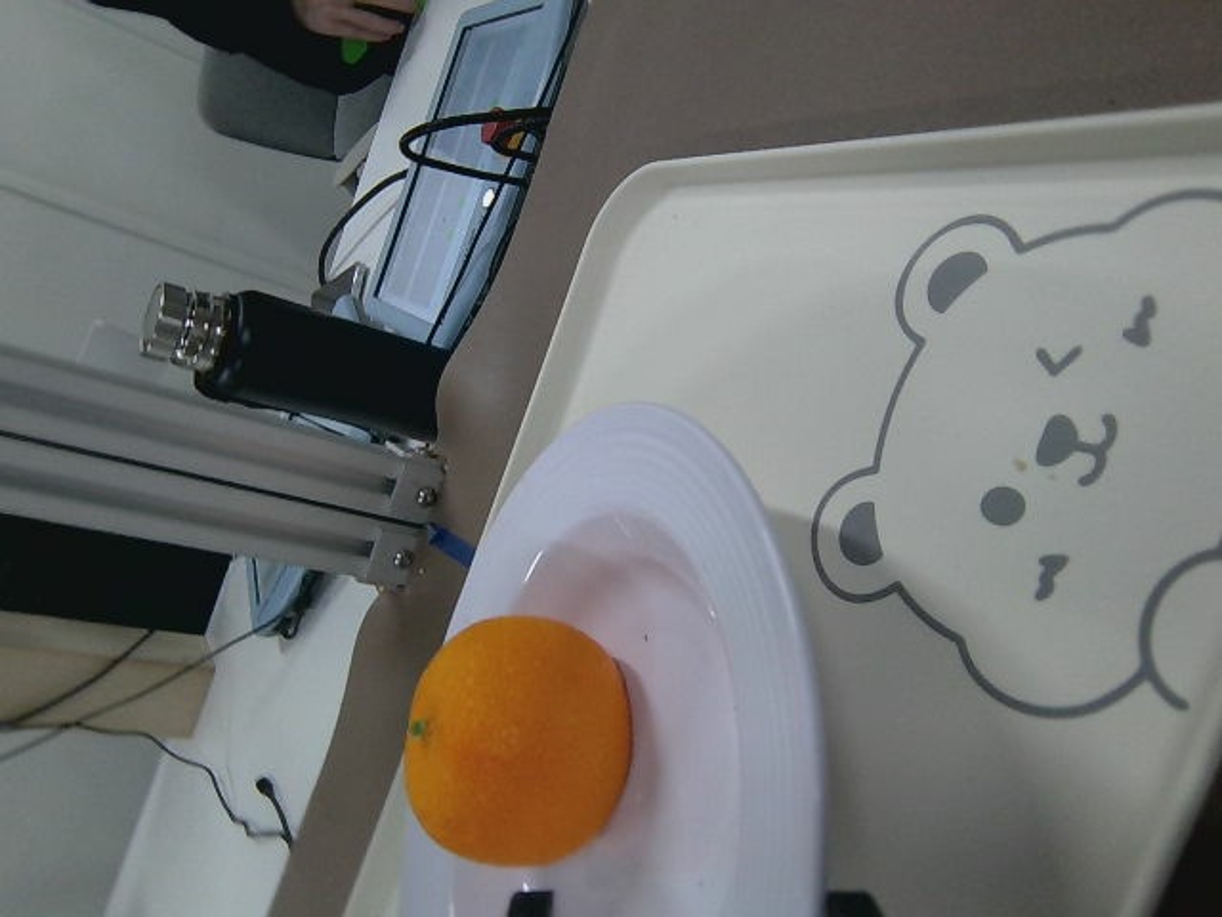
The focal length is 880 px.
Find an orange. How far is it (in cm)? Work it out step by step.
Pixel: (520, 726)
Opposite edges: (518, 616), (518, 864)
Apparent size = 864 − 616 = 248 px
Actual size ≈ 6.2 cm
Distance from the camera = focal length × actual size / apparent size = 880 × 6.2 / 248 = 22.0 cm
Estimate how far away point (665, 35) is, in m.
0.400
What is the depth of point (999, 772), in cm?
19.5
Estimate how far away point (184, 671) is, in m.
0.880
